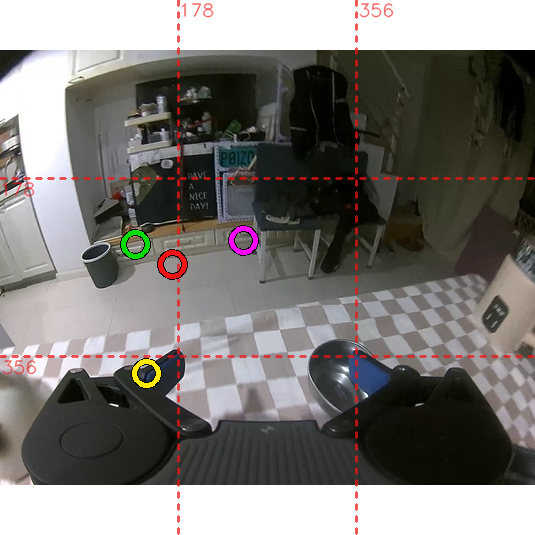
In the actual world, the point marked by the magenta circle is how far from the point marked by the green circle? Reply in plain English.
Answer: Approximately 82 cm.
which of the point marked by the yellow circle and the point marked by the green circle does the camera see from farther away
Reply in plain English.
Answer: I think the point marked by the green circle.
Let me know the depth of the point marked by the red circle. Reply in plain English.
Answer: 174 cm or so.
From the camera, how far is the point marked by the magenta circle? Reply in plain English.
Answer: Estimated at 186 cm.
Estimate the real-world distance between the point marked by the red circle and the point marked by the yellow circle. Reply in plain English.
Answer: Estimated: 179 cm.
